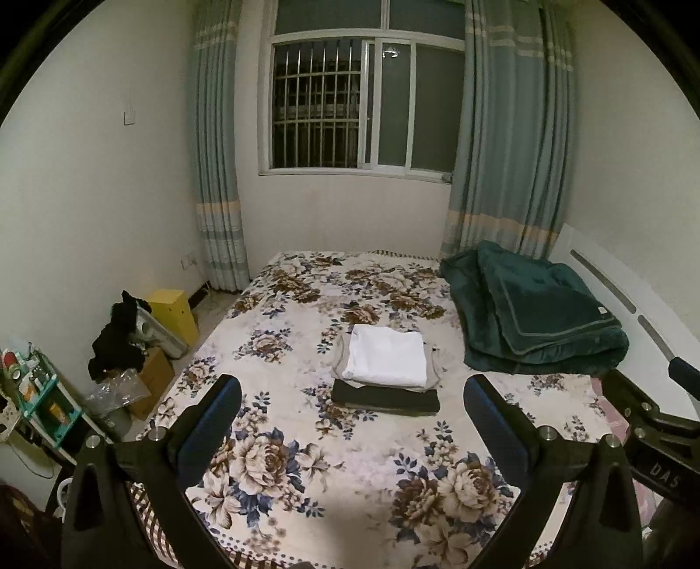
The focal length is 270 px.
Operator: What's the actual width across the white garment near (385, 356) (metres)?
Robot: Probably around 0.214 m.
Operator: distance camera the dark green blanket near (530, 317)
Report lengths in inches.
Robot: Approximately 29.5 in.
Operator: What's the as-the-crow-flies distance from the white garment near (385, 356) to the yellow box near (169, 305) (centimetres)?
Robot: About 130.9 cm apart.
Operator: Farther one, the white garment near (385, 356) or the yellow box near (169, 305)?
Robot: The yellow box is more distant.
